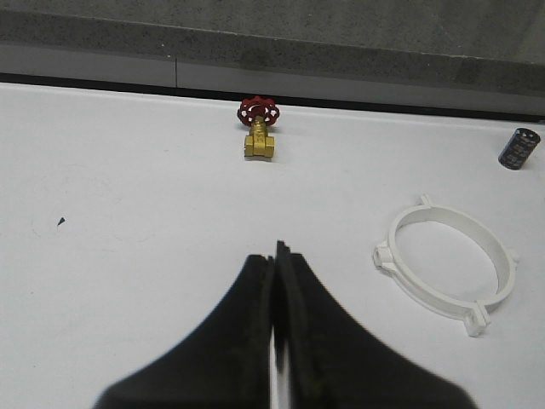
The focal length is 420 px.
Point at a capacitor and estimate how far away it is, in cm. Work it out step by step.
Position in the image: (524, 140)
Edges: (509, 141), (528, 155)
Size in the image = √((528 − 509)² + (155 − 141)²) = 24 px
Actual size ≈ 2.8 cm
Distance = focal length × actual size ÷ size in the image = 420 × 2.8 ÷ 24 = 49.0 cm
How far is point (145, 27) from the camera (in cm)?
50.0
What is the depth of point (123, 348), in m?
0.314
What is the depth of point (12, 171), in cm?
43.1
